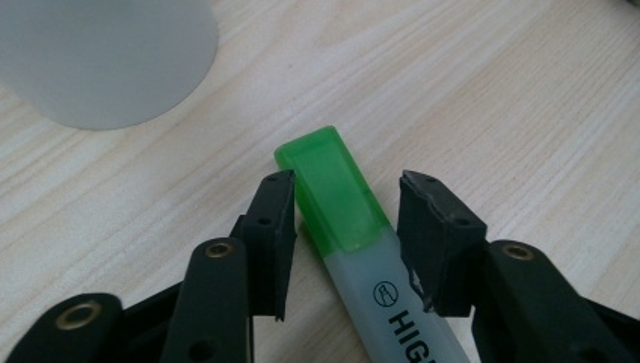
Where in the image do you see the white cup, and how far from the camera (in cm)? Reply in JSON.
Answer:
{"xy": [104, 52], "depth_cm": 9.6}

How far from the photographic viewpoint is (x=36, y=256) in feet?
0.359

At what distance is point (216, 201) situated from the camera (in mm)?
118

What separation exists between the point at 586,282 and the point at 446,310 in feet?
0.242

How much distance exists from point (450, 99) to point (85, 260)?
0.488 ft

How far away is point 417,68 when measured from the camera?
14.0 centimetres

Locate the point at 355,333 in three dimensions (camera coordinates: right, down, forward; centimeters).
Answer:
(1.1, 4.8, 10.4)

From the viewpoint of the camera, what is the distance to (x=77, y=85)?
0.103m

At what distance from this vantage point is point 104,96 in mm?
110

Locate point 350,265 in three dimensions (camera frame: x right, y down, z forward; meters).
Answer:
(0.009, 0.025, 0.098)

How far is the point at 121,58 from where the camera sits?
0.101 meters

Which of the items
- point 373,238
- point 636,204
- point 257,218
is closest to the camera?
point 257,218

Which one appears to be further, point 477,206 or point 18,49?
point 477,206

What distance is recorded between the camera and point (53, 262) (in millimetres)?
109

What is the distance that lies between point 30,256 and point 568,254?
0.185 m

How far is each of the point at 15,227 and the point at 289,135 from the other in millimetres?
100

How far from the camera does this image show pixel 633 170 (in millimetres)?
127

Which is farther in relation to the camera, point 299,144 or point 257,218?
point 299,144
